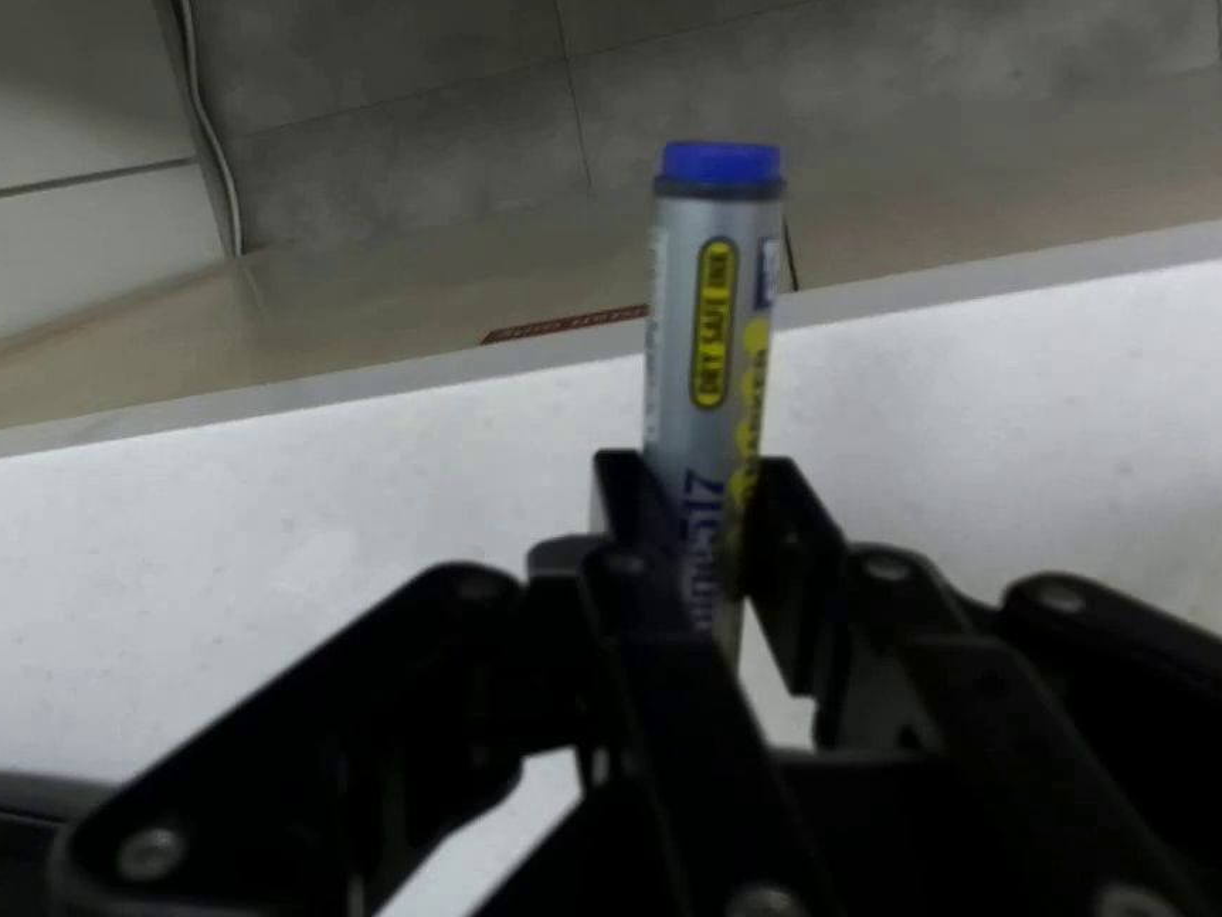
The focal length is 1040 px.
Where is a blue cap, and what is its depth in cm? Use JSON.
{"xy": [699, 160], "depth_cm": 14.4}
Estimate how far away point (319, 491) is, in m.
0.308
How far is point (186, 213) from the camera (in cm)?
110.5
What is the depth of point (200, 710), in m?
0.344
